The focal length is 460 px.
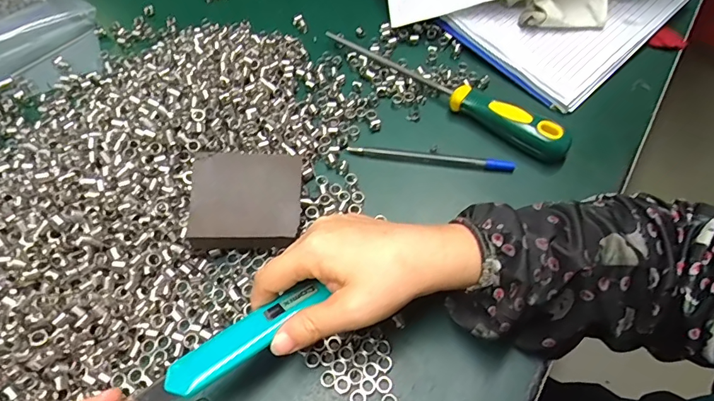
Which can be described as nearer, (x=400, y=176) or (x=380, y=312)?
(x=380, y=312)

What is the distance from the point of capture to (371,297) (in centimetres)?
24.6

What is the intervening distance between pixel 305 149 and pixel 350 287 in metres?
0.176

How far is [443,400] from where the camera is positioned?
30.0 cm

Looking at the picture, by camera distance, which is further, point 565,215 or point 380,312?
point 565,215

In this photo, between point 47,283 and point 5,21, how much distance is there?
0.333 metres

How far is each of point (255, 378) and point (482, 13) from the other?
0.389 meters

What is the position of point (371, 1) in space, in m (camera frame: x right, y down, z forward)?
(0.015, -0.213, 0.488)

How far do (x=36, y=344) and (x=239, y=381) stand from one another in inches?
5.23

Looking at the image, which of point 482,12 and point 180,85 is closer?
point 180,85

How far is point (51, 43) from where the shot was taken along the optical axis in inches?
18.52

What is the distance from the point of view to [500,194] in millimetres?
386

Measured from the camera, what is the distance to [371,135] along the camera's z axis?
1.346 feet

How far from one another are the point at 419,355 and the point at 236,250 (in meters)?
0.155

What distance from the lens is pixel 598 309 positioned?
272 mm

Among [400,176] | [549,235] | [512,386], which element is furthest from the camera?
[400,176]

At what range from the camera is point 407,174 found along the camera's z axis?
0.388 m

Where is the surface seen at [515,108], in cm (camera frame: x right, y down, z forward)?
(13.3, -7.7, 38.4)

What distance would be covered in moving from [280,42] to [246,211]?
212mm

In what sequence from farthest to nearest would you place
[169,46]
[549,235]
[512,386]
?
[169,46] → [512,386] → [549,235]

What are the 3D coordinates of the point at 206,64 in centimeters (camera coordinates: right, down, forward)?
(-13.6, -12.2, 41.1)

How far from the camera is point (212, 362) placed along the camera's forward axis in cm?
25.1

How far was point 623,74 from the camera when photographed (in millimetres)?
445
